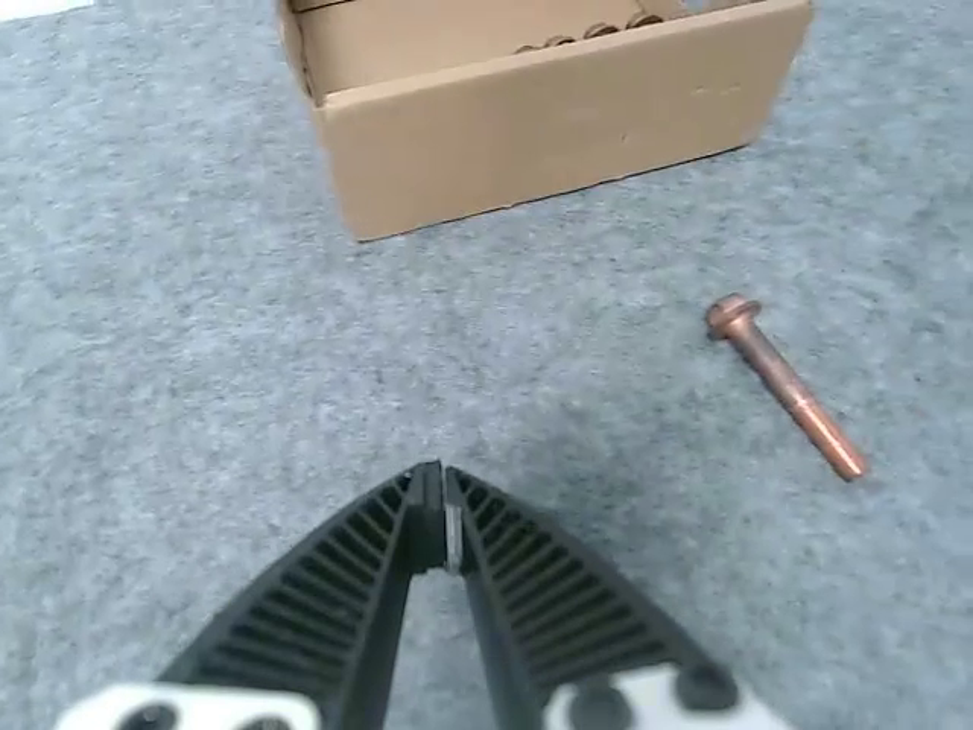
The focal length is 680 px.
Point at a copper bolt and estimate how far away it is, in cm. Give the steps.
Position in the image: (732, 315)
Opposite edges: (717, 301), (864, 459)
Apparent span = sqrt((864 - 717)^2 + (459 - 301)^2) = 216 px
Physical span ≈ 7.1 cm
Depth = focal length * physical span / apparent span = 680 * 7.1 / 216 = 22.4 cm
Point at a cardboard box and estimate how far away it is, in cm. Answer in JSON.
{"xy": [444, 125], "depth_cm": 25.1}
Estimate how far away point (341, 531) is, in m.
0.109
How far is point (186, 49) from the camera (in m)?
0.367
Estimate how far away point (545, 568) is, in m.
0.101
